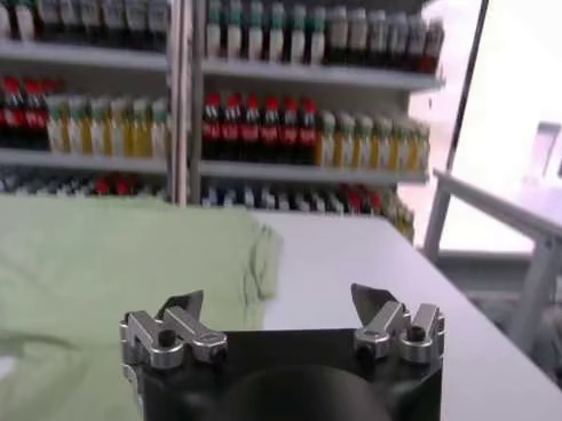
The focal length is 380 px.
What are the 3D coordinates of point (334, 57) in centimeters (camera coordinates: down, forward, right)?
(-37.4, 93.8, 13.1)

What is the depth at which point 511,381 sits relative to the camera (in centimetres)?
31.4

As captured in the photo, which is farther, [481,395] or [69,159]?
[69,159]

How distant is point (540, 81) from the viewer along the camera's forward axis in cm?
200.5

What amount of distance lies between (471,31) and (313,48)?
124.7 cm

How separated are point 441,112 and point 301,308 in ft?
5.885

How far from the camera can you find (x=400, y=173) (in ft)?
3.323

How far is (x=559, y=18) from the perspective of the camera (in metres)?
1.867

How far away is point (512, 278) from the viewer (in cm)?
191.5

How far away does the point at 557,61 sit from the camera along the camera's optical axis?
196.6cm

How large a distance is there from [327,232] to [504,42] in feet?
6.155

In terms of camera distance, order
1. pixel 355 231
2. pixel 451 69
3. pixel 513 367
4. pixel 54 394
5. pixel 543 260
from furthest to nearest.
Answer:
pixel 451 69 → pixel 543 260 → pixel 355 231 → pixel 513 367 → pixel 54 394

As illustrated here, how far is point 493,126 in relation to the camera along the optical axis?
81.49 inches

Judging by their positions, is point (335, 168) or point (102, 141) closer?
point (102, 141)

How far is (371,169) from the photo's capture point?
1.010 meters

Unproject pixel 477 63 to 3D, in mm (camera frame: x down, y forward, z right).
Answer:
(-726, 1902, 971)

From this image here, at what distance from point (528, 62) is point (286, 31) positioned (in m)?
1.655

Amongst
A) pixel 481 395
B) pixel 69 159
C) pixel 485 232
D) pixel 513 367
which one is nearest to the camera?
pixel 481 395

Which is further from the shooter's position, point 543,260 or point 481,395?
point 543,260

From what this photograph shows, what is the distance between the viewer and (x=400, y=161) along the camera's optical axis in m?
1.007

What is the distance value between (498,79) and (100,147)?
194.5 centimetres

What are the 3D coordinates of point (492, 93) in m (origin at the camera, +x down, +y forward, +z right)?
(-0.605, 1.990, 1.092)

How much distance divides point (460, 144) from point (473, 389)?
2.022 meters
